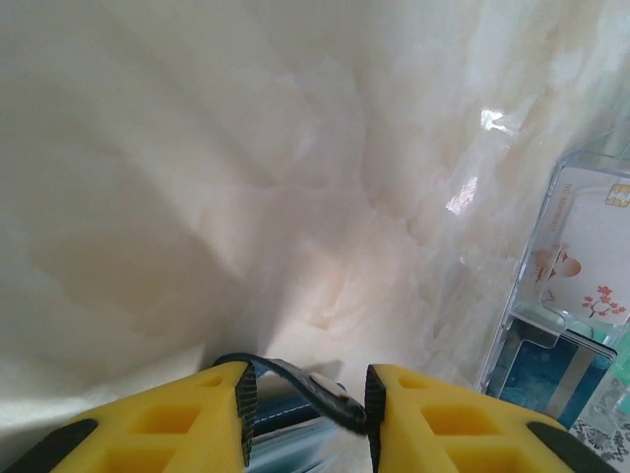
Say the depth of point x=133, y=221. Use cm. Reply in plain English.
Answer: The depth is 7.4cm.
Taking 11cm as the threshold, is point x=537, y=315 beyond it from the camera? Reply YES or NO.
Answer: YES
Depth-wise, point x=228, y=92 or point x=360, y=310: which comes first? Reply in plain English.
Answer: The nearer one is point x=228, y=92.
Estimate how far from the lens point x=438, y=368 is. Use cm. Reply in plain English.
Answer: 21.3cm.
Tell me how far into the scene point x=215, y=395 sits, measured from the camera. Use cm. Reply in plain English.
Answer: It's 7.2cm away.
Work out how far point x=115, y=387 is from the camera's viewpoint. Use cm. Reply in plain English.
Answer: Estimated at 8.8cm.
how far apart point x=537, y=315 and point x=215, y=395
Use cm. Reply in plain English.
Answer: Roughly 22.3cm.
